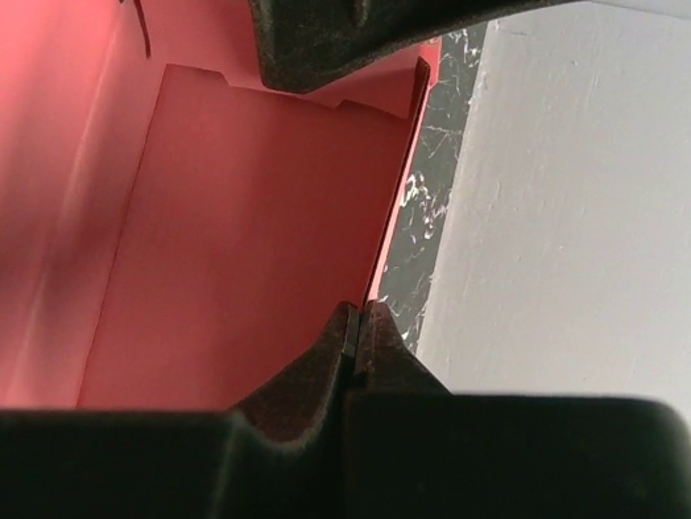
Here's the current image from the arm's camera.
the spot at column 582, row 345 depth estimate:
61.1 cm
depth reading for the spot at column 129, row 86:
15.7 cm
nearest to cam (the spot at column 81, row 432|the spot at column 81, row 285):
the spot at column 81, row 432
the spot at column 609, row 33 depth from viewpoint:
54.9 cm
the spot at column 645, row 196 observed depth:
56.1 cm
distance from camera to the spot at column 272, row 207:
16.2 cm
